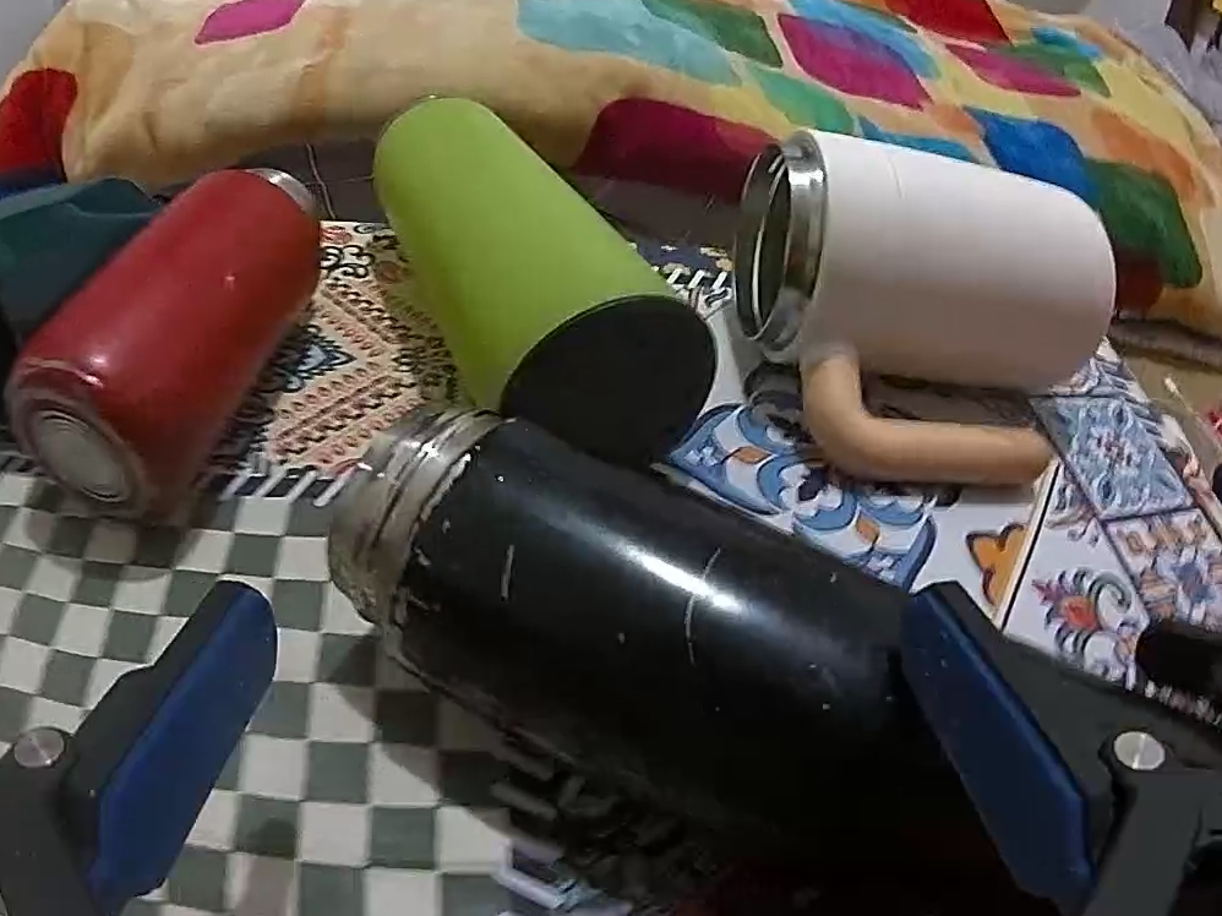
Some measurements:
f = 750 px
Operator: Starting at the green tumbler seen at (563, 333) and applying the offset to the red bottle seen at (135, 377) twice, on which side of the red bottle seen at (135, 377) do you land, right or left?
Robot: left
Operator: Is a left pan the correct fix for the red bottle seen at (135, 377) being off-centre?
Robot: yes
